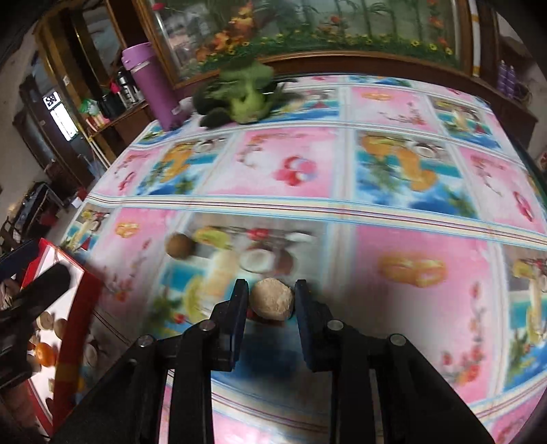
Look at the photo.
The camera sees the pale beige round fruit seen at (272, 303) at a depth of 4.4 in.
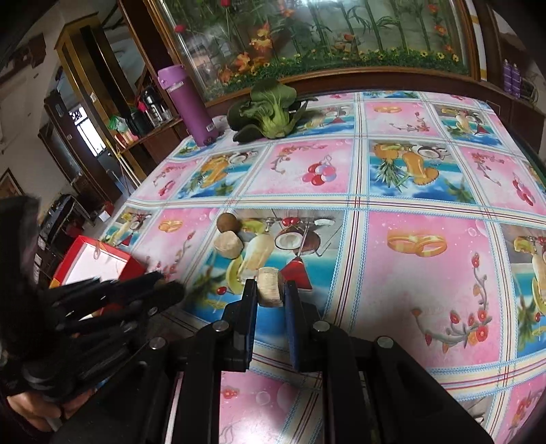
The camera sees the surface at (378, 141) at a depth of 9.6 in.
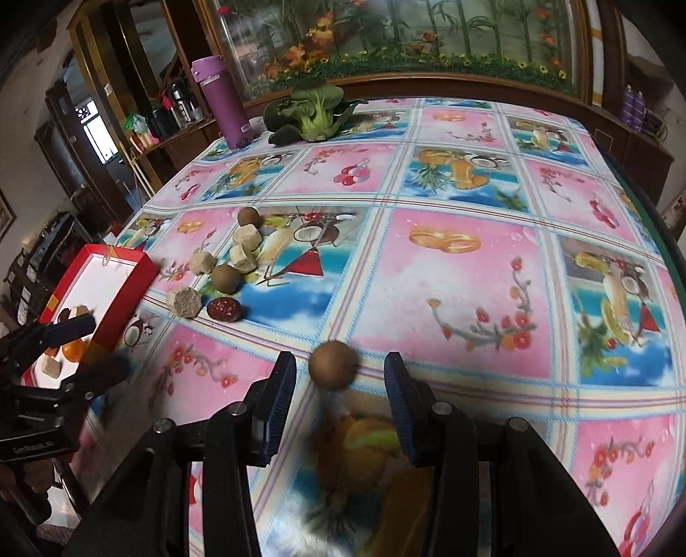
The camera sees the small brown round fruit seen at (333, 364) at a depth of 4.9 in.
